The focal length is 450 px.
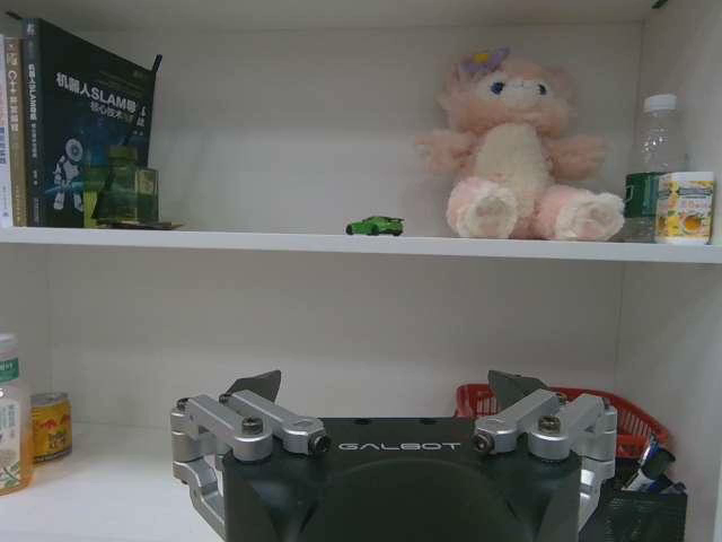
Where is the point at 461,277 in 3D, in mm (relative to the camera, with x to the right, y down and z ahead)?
(157, -1, 705)

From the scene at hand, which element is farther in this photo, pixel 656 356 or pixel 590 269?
pixel 590 269

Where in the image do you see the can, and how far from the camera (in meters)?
(49, 425), 0.641 meters

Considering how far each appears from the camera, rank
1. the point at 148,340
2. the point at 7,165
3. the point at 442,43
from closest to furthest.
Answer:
1. the point at 7,165
2. the point at 442,43
3. the point at 148,340

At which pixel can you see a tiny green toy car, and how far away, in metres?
(375, 226), 0.531 metres

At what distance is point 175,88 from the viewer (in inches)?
28.45

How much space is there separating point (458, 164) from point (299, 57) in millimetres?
318

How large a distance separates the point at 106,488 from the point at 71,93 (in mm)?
534

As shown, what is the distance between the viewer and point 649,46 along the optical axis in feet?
2.06

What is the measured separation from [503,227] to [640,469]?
0.911 feet

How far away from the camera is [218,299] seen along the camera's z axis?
74.7 centimetres

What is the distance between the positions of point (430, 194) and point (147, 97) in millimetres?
478

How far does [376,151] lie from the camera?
700 mm

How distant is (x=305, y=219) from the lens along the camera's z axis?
0.72 m

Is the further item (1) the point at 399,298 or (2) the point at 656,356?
(1) the point at 399,298

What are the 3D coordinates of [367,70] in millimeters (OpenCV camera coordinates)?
(7, -322, 689)

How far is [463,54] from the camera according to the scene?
2.193 ft

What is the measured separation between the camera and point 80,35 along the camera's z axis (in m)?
0.72

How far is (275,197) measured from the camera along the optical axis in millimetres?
722
